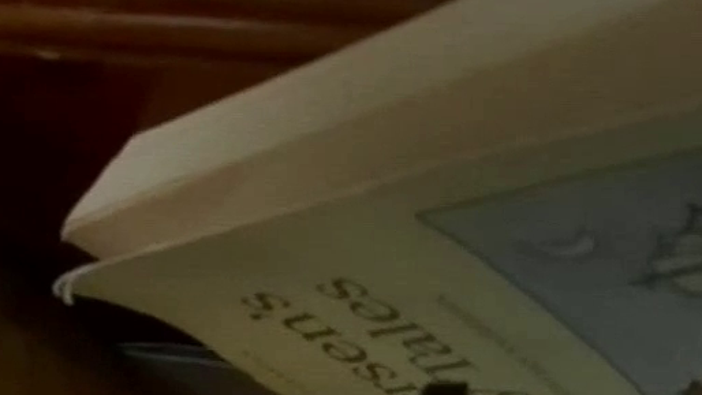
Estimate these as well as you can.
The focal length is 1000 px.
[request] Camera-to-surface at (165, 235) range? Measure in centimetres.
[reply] 17.2
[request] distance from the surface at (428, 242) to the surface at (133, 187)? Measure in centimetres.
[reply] 5.2
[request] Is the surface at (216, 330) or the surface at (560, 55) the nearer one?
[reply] surface at (560, 55)
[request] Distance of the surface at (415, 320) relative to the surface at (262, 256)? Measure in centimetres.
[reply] 2.7
